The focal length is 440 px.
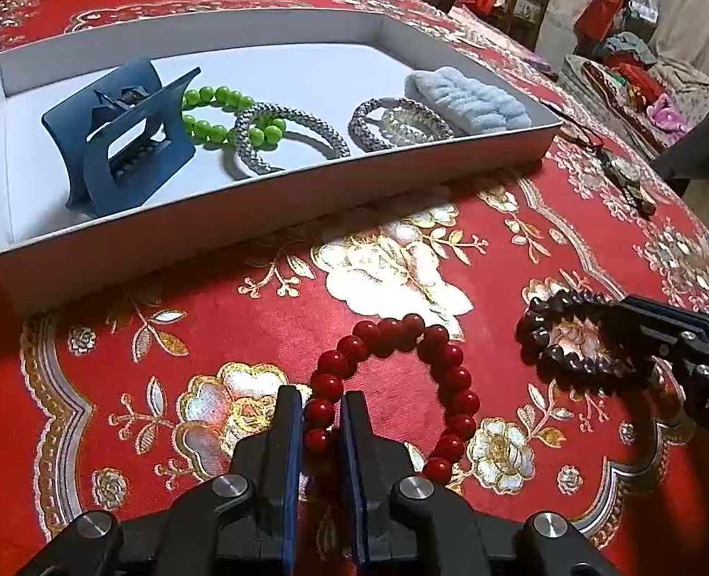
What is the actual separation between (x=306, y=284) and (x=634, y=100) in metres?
2.98

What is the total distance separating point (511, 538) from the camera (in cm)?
7.0

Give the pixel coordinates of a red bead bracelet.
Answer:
(397,385)

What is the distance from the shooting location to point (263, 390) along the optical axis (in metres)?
0.13

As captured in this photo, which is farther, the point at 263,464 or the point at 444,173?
the point at 444,173

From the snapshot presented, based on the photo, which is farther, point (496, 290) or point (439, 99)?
point (439, 99)

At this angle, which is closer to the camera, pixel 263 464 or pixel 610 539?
pixel 263 464

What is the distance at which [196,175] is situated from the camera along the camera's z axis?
7.30 inches

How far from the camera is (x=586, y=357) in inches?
7.01

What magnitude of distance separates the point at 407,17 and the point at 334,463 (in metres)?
0.58

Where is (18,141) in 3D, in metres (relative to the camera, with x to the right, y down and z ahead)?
(-0.182, -0.083, 0.178)

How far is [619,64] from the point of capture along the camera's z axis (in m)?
2.36

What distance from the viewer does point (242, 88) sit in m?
0.25

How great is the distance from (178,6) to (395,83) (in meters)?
0.27

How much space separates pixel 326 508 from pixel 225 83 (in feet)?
0.83

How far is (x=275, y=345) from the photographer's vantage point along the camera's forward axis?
0.14 metres

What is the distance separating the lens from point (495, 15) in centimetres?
275.0

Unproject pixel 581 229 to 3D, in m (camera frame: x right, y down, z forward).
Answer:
(0.144, -0.038, 0.250)

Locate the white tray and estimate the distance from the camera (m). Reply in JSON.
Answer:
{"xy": [252, 221], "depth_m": 0.162}
